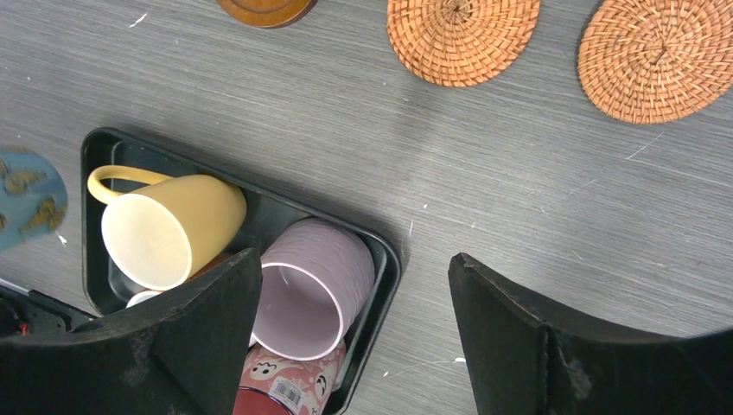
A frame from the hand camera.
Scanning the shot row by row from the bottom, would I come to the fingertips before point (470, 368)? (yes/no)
no
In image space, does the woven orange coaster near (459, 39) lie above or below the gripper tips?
above
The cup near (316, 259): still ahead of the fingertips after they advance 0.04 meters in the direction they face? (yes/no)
yes
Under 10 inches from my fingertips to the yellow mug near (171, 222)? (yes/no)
yes
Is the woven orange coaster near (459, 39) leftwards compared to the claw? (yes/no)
no
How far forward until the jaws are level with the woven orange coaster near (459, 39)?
19.1 centimeters
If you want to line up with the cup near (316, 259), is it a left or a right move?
left
